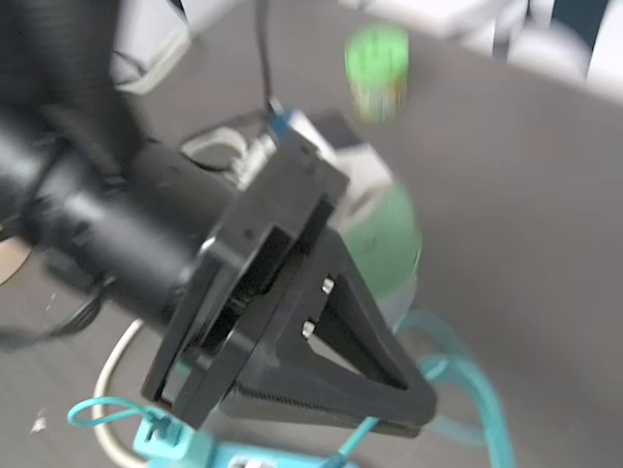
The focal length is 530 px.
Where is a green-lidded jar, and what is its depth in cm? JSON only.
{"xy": [378, 48], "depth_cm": 57.6}
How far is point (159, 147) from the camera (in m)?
0.186
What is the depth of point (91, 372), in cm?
47.8
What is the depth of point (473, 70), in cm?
62.0
